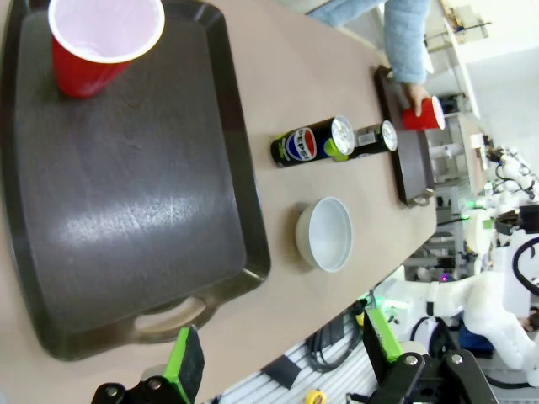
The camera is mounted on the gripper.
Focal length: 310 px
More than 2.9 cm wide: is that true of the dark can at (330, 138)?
Yes
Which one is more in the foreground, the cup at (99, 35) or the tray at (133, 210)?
The cup
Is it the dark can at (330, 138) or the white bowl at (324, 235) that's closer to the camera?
The dark can
